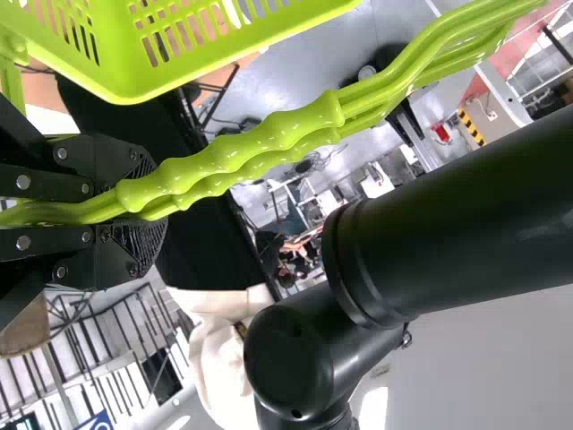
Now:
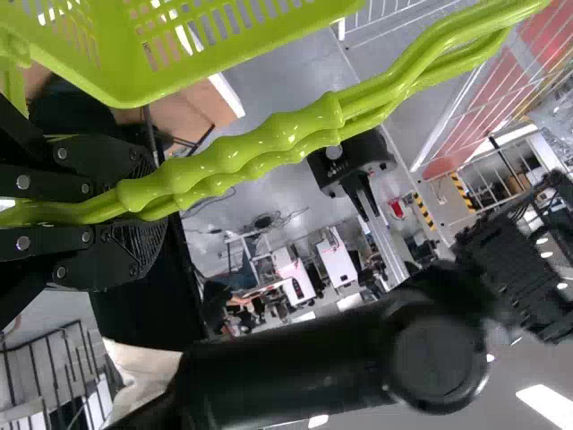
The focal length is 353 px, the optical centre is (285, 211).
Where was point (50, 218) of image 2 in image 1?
on the gripper
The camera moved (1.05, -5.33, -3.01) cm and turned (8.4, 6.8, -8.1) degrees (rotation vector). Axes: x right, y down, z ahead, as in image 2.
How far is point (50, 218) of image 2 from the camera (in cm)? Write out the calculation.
In image 1: it moves with the camera, so can't triangulate
Depth ≈ 15.5 cm
